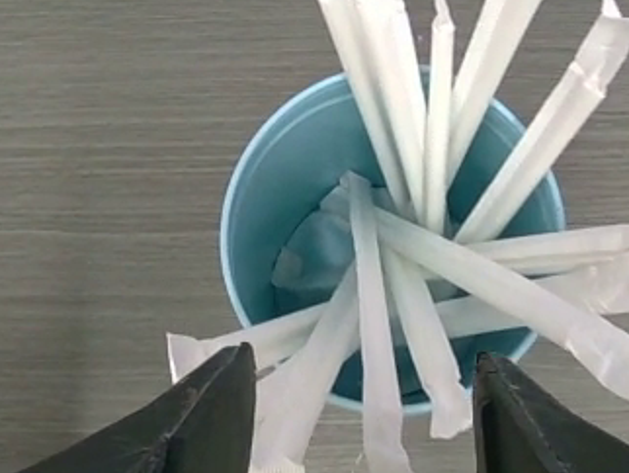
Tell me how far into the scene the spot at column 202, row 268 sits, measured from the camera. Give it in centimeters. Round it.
39 cm
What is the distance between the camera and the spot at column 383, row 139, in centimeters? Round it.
26 cm
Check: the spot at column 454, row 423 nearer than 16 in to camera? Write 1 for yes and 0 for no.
1
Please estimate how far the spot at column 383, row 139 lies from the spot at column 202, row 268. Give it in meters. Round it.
0.16 m
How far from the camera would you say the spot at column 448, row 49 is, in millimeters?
216 mm
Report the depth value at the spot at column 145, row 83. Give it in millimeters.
407 mm
